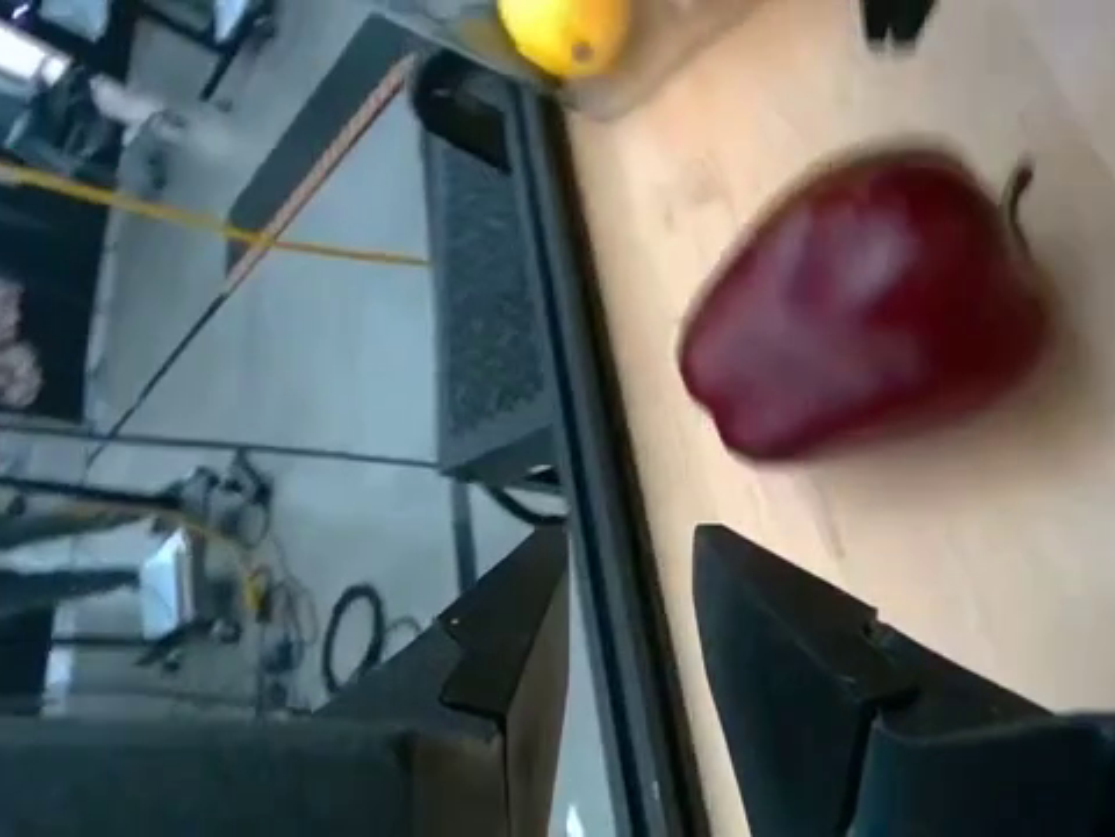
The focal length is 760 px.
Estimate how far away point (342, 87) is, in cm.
285.9
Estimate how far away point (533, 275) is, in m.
0.304
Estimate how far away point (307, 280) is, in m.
2.714
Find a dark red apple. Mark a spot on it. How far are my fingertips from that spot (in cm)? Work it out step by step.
Where the fingertips would meet: pixel (646, 558), depth ~ 11.0 cm
Dark red apple: pixel (867, 322), depth ~ 15.6 cm
Ahead = object depth - fingertip depth = 15.6 - 11.0 = 4.6 cm
Right of the fingertips ~ 5.0 cm
Down from the fingertips ~ -4.1 cm
Straight-line distance = sqrt(ahead**2 + right**2 + down**2) = sqrt(4.6**2 + 5.0**2 + (-4.1)**2) = 7.9 cm
